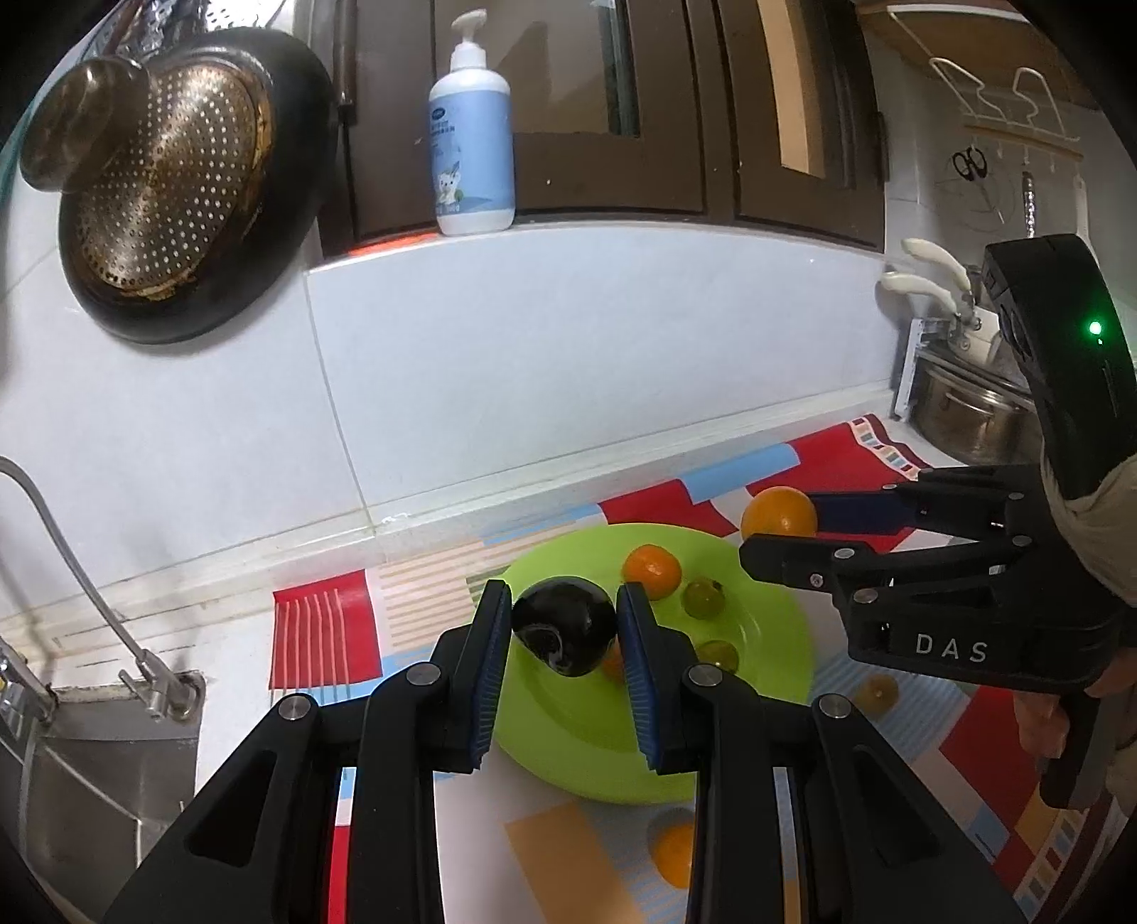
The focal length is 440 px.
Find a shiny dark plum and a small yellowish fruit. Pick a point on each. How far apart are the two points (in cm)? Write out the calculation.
Shiny dark plum: at (566, 626), depth ≈ 11.2 cm
Small yellowish fruit: at (878, 694), depth ≈ 18.5 cm
Difference in the image plane ≈ 20.3 cm
Depth difference = 18.5 - 11.2 = 7.3 cm
Total distance = √(difference in the image plane² + depth difference²) = √(20.3² + 7.3²) = 21.6 cm
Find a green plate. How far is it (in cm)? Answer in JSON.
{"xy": [772, 654], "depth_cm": 23.5}
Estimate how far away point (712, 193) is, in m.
0.36
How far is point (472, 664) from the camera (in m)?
0.08
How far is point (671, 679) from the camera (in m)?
0.08
